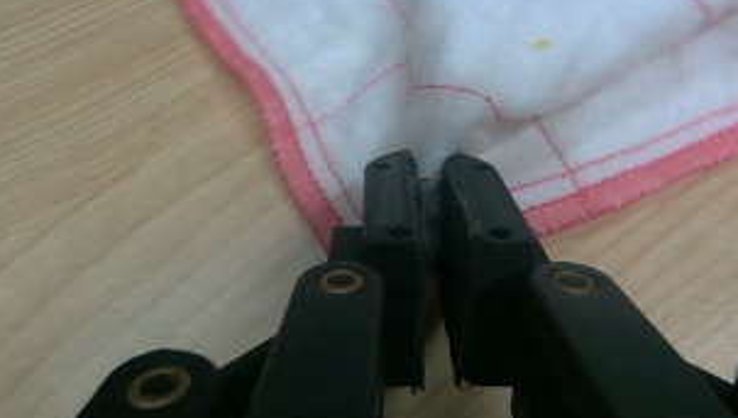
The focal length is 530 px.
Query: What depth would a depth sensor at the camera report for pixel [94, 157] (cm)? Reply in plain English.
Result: I'd estimate 12.6cm.
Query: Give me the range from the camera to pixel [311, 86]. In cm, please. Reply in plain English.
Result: It's roughly 12.0cm from the lens.
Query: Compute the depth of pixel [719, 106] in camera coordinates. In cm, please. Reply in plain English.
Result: 12.0cm, roughly.
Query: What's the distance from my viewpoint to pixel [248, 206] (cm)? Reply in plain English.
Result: Looks like 11.9cm.
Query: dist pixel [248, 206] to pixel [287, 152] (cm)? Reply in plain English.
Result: About 1.5cm, straight-line.
